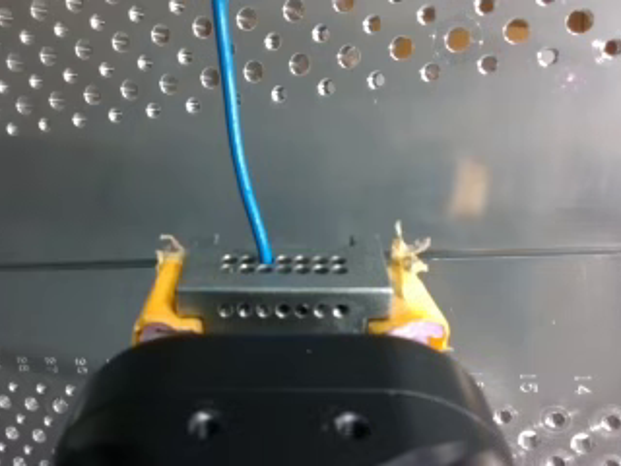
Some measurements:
Query: Of the connector at column 286, row 303 and the spot at pixel column 121, row 439, which one is farther from the camera?
Result: connector at column 286, row 303
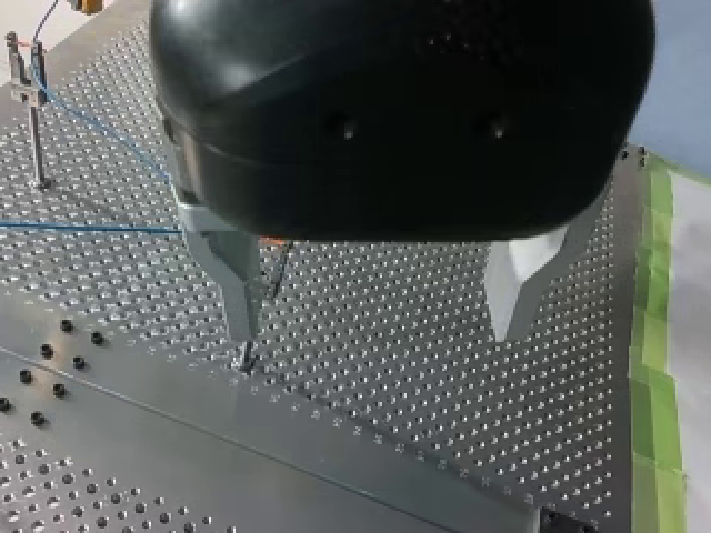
Query: Of the clip post at column 29, row 105 and the spot at pixel column 9, row 403, which one is farther from the camera?
Result: clip post at column 29, row 105
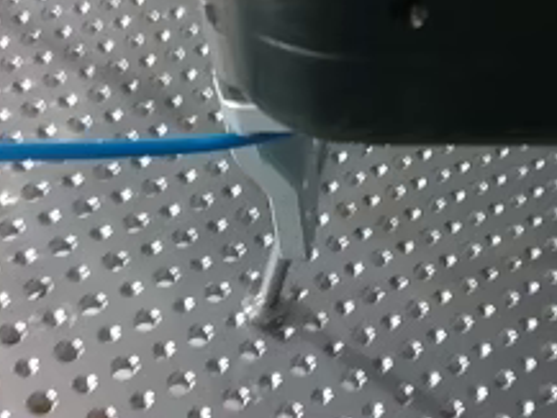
Query: Of the post at column 273, row 296 and the spot at pixel column 455, row 170, which one is farther from the camera?
Result: spot at pixel column 455, row 170
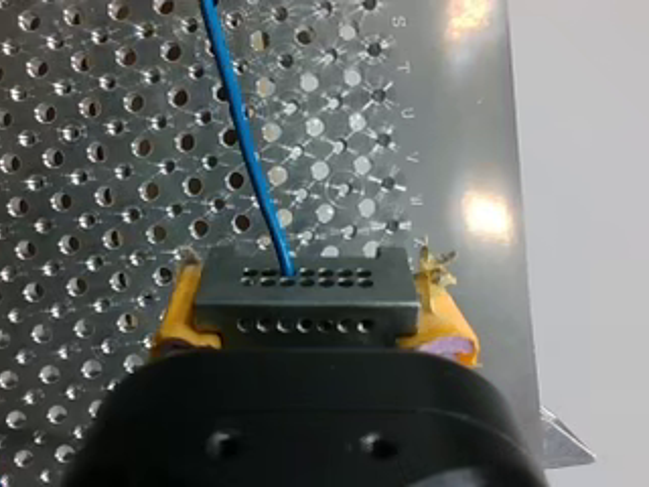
Query: Of the perforated table at column 29, row 203 and the spot at pixel column 406, row 333, which one is farther from the camera?
Result: perforated table at column 29, row 203
